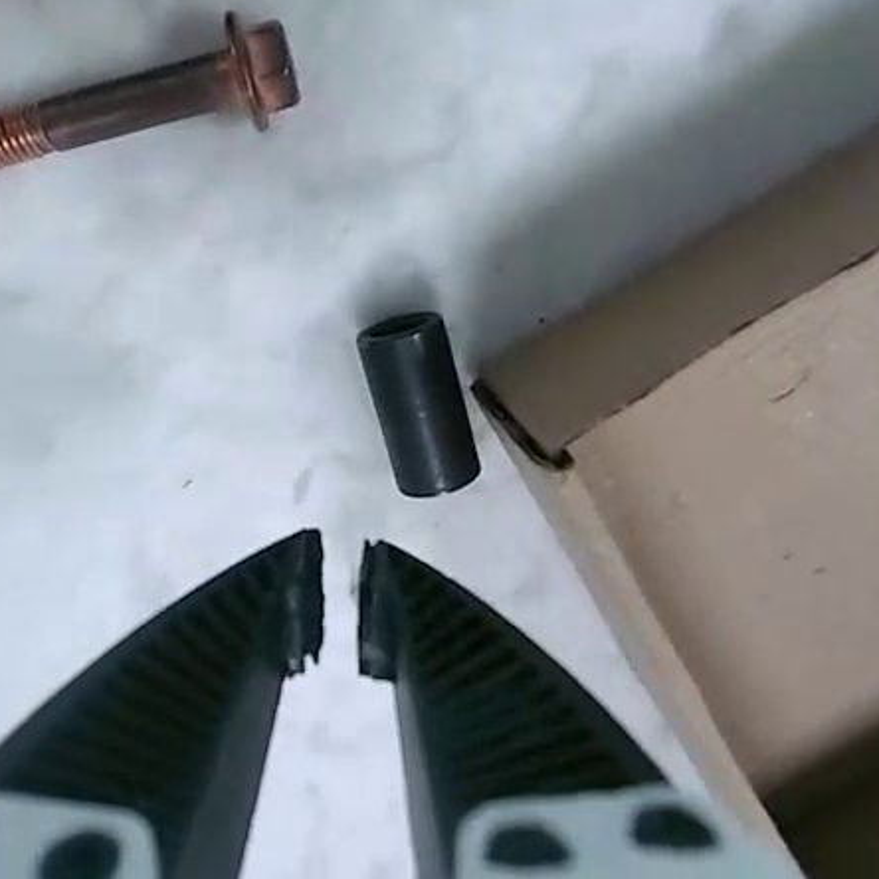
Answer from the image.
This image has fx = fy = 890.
From the image, the width of the black sleeve @ x=416, y=406 is estimated at 0.7 inches.
The distance between the lens and the black sleeve @ x=416, y=406 is 6.7 inches.
Taking its longest dimension, the black sleeve @ x=416, y=406 measures about 1.4 inches.
